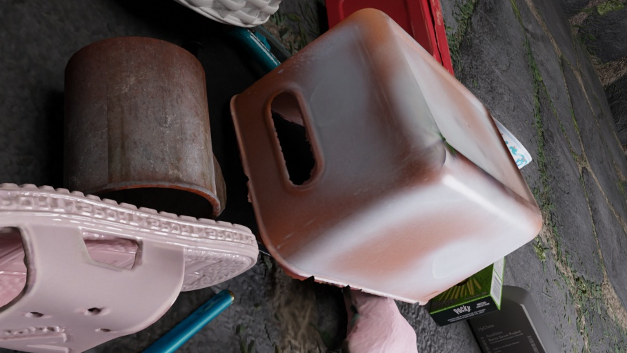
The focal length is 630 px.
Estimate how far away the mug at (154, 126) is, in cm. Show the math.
Endpoints: (146, 37), (146, 207)
Actual size ≈ 11.2 cm
Size in pixels = 207 - 37 = 170 px
Depth = focal length × actual size / size in pixels = 630 × 11.2 / 170 = 41.5 cm
